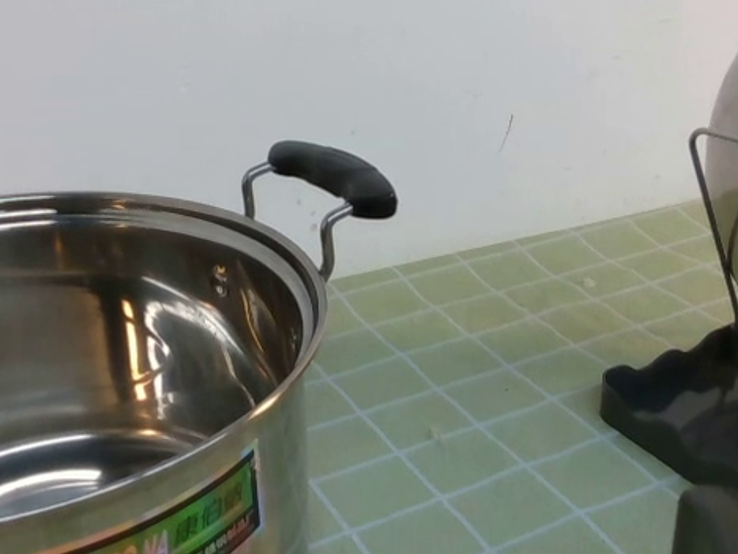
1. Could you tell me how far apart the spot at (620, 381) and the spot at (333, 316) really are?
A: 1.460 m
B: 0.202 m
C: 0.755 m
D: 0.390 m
B
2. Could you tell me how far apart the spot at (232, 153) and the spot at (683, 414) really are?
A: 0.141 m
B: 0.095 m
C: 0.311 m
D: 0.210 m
C
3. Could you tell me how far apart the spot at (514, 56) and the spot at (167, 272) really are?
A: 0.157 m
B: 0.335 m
B
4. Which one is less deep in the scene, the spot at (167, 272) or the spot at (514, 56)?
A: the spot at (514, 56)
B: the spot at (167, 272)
B
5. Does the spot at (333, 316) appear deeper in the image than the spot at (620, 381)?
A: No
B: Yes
B
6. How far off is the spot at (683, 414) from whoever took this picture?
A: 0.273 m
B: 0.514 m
B
